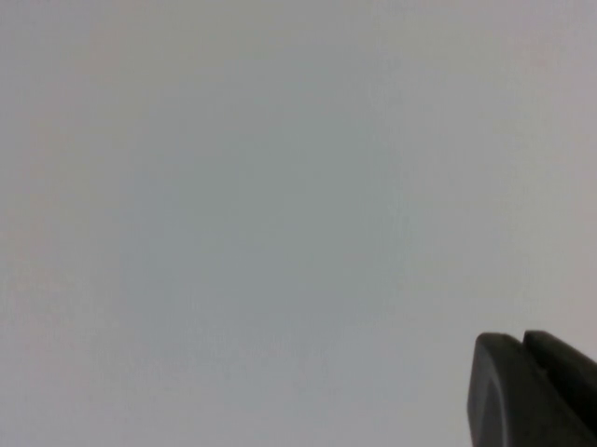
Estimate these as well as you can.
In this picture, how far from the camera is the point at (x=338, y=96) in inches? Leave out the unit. 16.2
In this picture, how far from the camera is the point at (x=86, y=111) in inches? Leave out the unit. 16.6
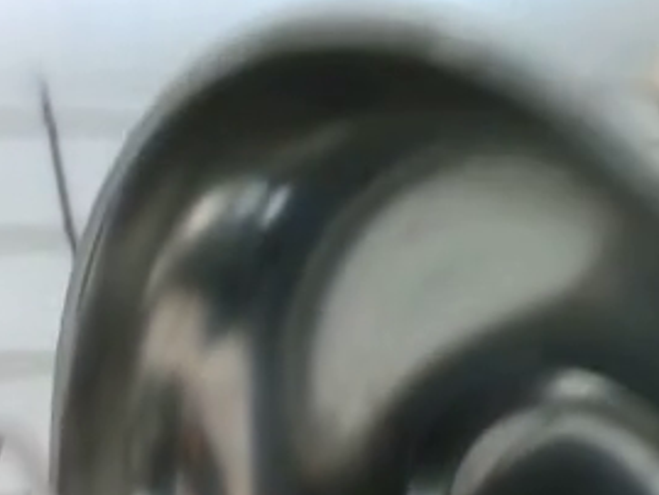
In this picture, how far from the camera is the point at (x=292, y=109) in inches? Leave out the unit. 9.4
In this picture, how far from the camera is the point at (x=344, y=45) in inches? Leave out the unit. 8.6
